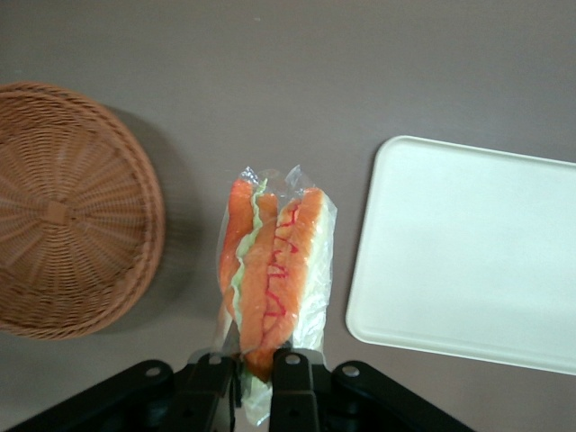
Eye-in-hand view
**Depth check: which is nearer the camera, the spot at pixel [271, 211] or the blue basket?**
Not found

**What's the z-distance of the spot at pixel [121, 254] from the camera?**
437 millimeters

**Where in the image do you see a cream tray, and how far from the camera (in mm)?**
[477, 247], 442 millimeters

